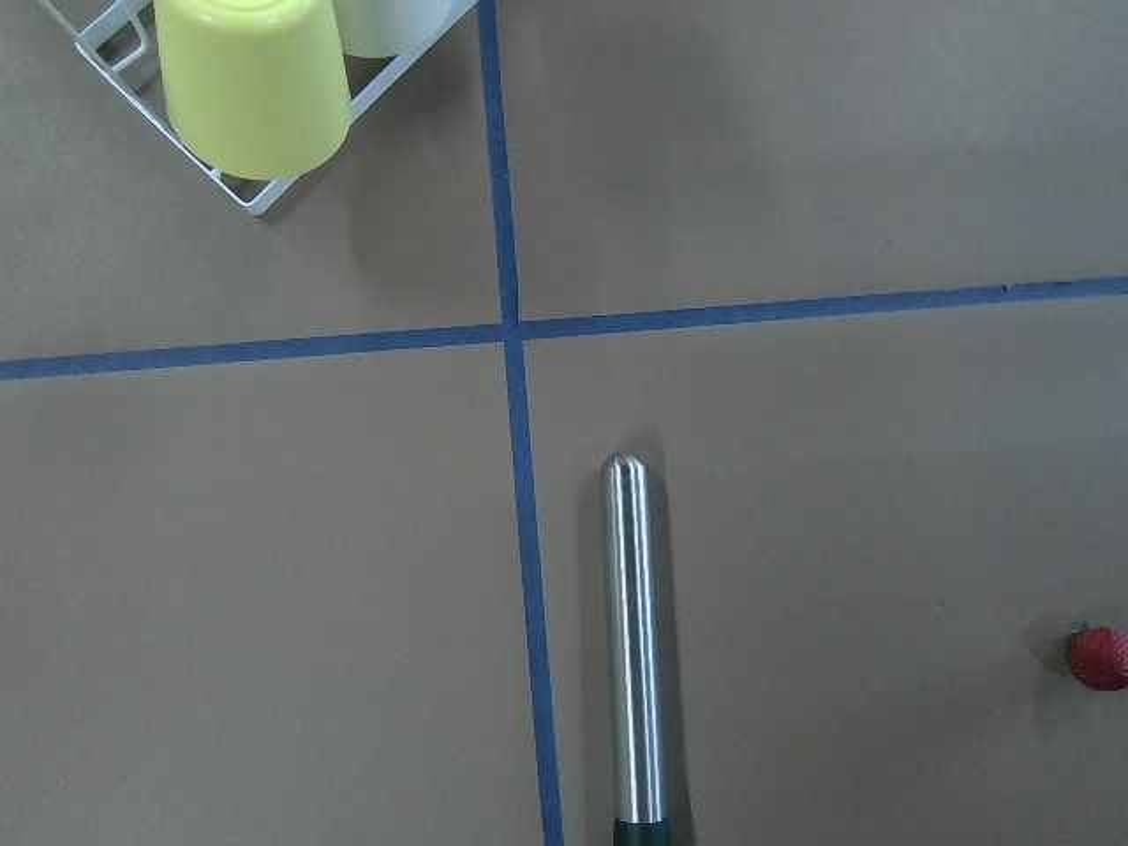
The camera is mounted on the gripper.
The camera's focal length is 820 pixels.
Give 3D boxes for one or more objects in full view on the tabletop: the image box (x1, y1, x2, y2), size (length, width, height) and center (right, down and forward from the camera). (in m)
silver metal rod: [603, 455, 666, 823]; [0.175, 0.023, 0.018]; [0.033, 0.104, 0.407] m

